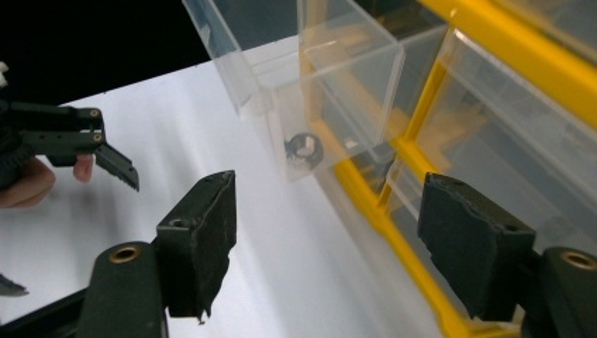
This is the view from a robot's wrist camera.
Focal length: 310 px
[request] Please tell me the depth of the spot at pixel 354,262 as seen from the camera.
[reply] Roughly 0.284 meters
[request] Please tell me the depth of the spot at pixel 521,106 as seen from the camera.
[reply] Roughly 0.118 meters
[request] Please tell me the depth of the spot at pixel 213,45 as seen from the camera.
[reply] Roughly 0.159 meters
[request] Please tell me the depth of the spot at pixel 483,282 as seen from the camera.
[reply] Roughly 0.070 meters
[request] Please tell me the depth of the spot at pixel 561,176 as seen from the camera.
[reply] Roughly 0.125 meters
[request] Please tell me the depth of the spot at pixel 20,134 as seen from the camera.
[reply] Roughly 0.216 meters
